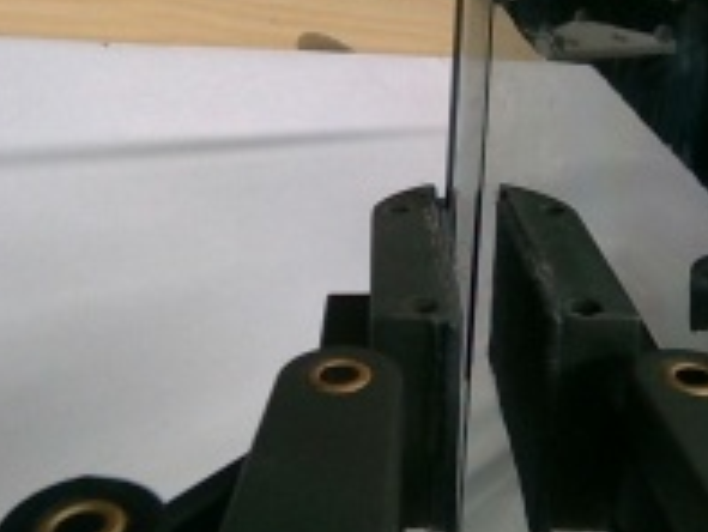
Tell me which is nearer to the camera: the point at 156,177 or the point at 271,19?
the point at 156,177

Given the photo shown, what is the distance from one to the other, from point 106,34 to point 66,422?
6.97 inches

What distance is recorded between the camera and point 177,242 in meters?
0.22

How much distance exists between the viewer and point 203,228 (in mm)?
225

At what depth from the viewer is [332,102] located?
311 mm

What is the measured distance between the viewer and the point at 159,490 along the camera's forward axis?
16.9 cm

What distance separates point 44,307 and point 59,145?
0.178ft

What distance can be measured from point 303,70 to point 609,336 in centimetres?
25.7

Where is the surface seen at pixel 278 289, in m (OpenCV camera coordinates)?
(-0.021, 0.006, 0.227)

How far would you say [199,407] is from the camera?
0.614 feet

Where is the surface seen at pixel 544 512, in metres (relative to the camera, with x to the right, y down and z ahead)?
(0.020, 0.025, 0.081)

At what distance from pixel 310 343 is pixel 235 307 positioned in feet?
0.08

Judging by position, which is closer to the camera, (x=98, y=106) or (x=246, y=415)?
(x=246, y=415)

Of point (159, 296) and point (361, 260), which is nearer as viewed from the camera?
point (159, 296)

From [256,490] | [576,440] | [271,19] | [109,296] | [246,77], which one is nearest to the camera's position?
[256,490]

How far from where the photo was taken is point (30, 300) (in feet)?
0.59

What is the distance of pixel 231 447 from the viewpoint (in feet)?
0.61

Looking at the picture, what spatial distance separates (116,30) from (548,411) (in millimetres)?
269

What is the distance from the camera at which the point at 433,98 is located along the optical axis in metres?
0.36

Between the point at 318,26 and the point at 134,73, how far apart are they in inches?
6.53

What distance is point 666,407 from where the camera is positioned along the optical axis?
6.6 centimetres

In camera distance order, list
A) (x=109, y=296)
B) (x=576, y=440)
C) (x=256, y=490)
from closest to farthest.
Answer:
(x=256, y=490)
(x=576, y=440)
(x=109, y=296)

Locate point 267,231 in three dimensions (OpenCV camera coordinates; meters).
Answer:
(-0.026, -0.011, 0.240)
